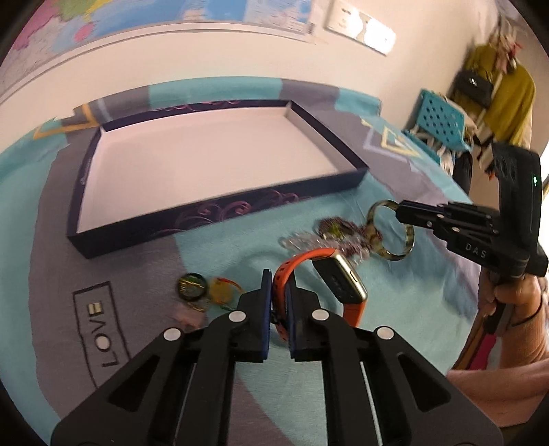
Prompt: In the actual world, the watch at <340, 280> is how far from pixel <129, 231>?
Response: 14.9 cm

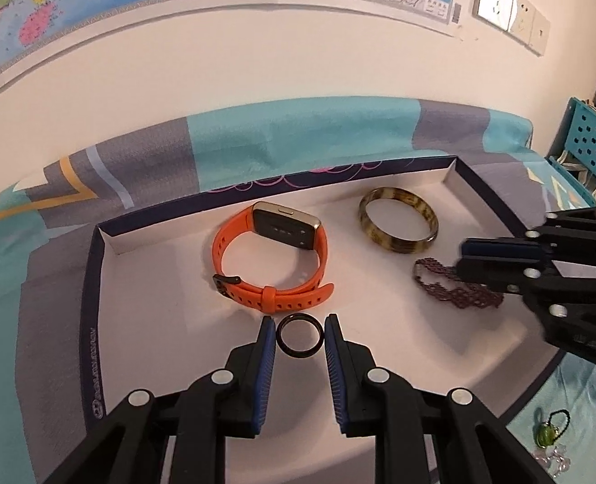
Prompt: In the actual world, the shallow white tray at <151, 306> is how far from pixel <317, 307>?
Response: 9.6 cm

